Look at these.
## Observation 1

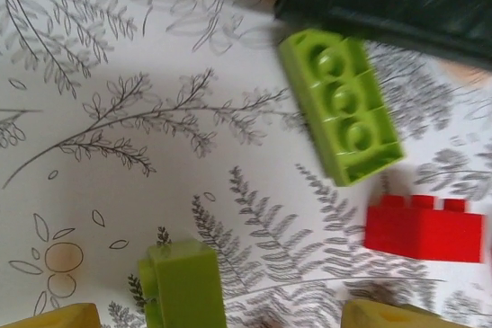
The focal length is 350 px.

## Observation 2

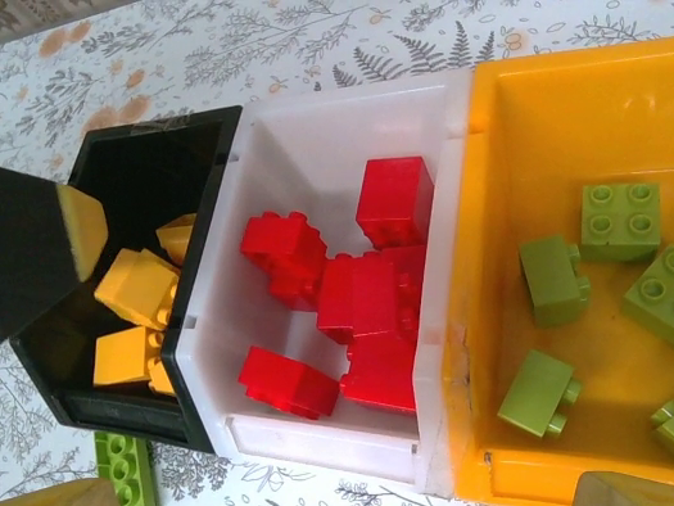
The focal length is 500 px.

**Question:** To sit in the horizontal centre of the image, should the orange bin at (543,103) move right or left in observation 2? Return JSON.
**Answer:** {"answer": "left"}

